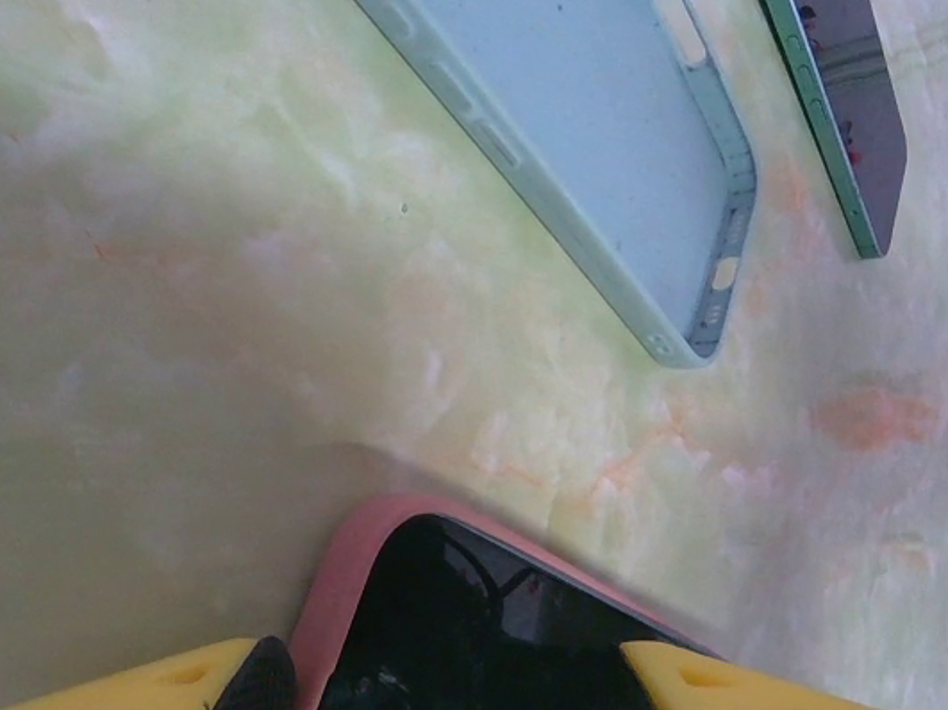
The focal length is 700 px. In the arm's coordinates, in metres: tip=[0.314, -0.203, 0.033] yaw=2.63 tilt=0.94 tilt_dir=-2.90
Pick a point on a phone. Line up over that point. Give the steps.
Phone: pixel (822, 25)
Going straight down, the gripper lands at: (382, 617)
Offset right in the image ≈ 0.182 m
Offset up in the image ≈ 0.174 m
Image right, in the arm's axes = (cos(yaw), sin(yaw)) = (cos(2.63), sin(2.63)) = (-0.872, 0.490)
Image up, in the arm's axes = (-sin(yaw), cos(yaw)) = (-0.490, -0.872)
Move = offset right × image right + offset up × image up = 0.182 × (-0.872, 0.490) + 0.174 × (-0.490, -0.872) = (-0.244, -0.063) m
Target = tip + move = (0.314, -0.203) + (-0.244, -0.063) = (0.070, -0.266) m
Length of the move = √((-0.244)² + (-0.063)²) = 0.252 m
Already lined up (within 0.02 m)? 0.252 ≥ 0.02, so no
